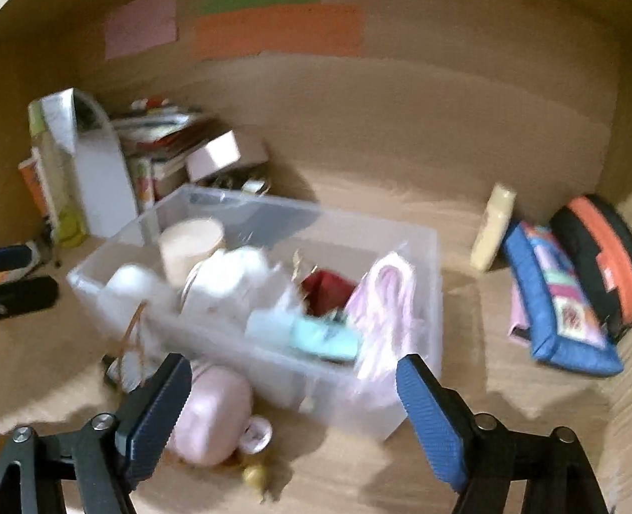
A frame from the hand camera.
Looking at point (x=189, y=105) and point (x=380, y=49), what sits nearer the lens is point (x=380, y=49).
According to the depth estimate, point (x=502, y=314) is 28 cm from the camera.
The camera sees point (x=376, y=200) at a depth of 38 cm.
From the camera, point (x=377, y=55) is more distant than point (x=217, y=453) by 15 cm.
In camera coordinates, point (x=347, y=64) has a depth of 29 cm.
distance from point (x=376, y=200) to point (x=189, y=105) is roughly 28 cm
